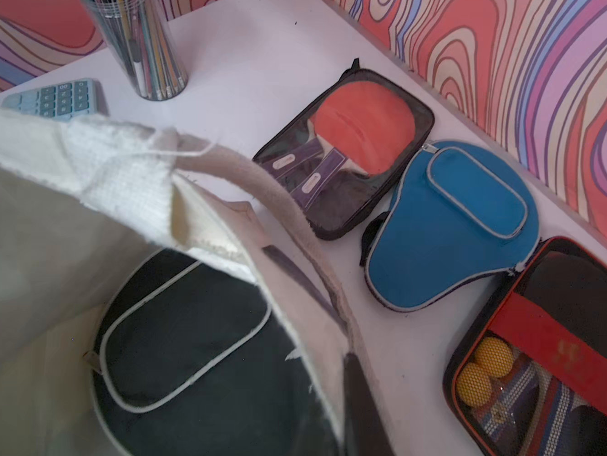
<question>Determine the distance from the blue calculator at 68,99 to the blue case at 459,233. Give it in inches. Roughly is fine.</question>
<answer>23 inches or so.</answer>
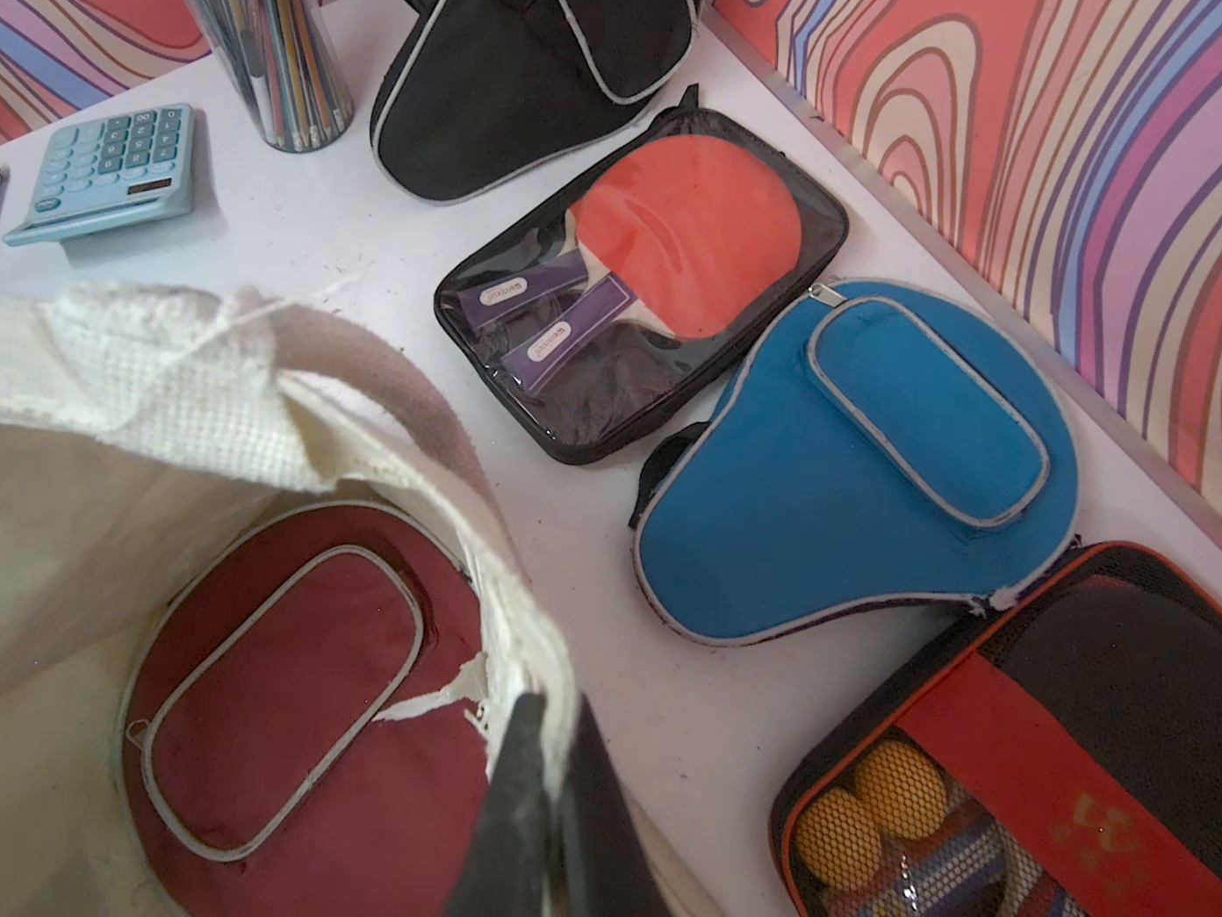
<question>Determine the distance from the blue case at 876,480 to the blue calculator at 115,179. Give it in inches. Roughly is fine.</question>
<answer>23 inches or so.</answer>
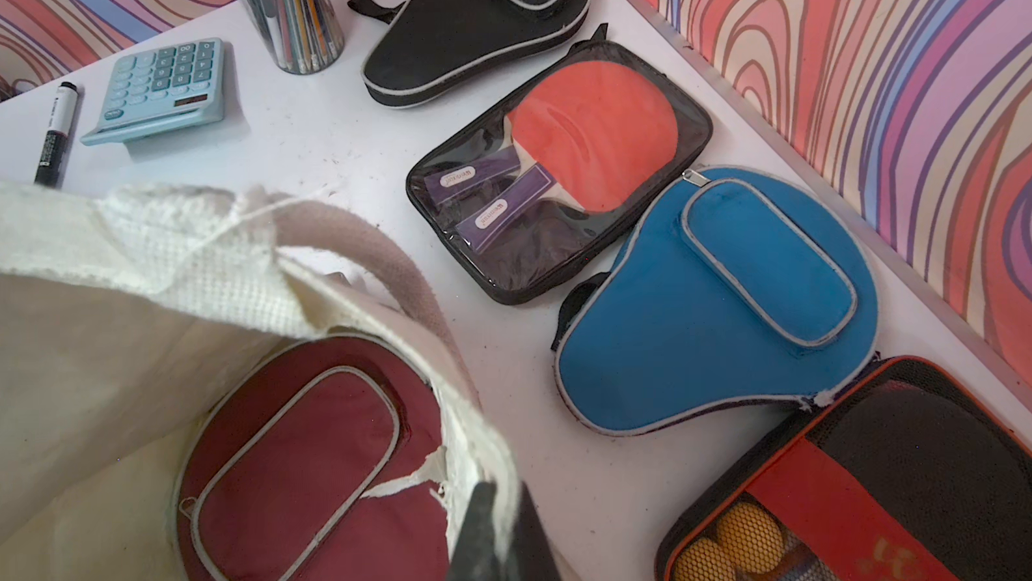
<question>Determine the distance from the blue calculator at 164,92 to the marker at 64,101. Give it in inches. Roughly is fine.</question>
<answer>5 inches or so.</answer>
